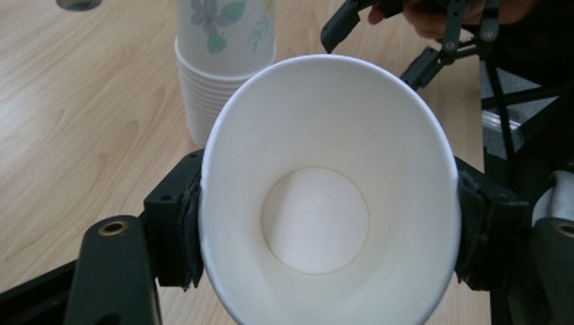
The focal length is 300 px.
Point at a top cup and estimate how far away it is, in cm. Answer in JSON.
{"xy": [226, 27], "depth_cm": 16.8}
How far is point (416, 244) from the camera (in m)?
0.085
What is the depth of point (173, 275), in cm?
7.1
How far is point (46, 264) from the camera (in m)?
0.204
